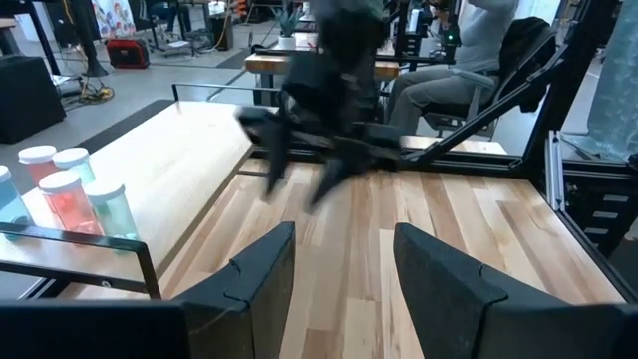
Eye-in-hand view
(1) Relative to the gripper, which way, left or right in the camera view, is the white cap at (70,158)'s sideways misalignment?
Solution: left
(2) If the camera wanted to lean toward the pink medicine bottle at (61,184), which way would it lean, right or left?
Solution: left
(3) Which border of the image, left or right, is nearer to the pink medicine bottle at (61,184)?
Solution: left
(4) Would lifting the white cap at (70,158) straight up in the picture leave it on the right side of the image?
Solution: no
